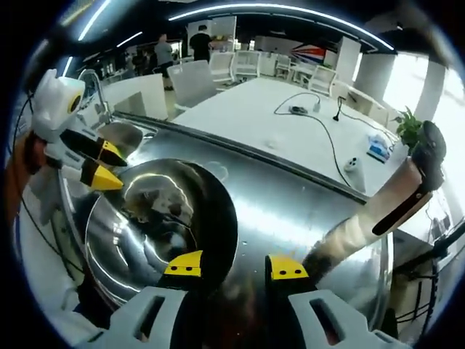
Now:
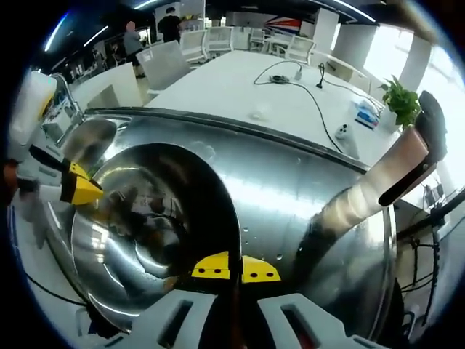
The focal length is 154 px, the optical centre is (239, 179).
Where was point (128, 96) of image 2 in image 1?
[155, 107]
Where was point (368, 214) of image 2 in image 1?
[364, 243]
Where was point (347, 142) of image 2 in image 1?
[355, 175]
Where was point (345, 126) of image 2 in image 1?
[354, 159]
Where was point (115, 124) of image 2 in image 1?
[142, 132]
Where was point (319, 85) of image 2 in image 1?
[335, 118]
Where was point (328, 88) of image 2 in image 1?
[344, 121]
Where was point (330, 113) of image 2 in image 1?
[343, 146]
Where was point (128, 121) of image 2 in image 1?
[154, 132]
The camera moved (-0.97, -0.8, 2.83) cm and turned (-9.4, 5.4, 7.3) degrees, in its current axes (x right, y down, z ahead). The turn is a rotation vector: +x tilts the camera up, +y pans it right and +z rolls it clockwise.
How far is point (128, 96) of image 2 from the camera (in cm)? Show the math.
Match in image 1: (155, 107)
Lens distortion: too large to triangulate
Depth ≈ 138.2 cm
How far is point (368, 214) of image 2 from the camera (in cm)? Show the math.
Match in image 1: (364, 243)
Lens distortion: too large to triangulate
Depth ≈ 19.9 cm
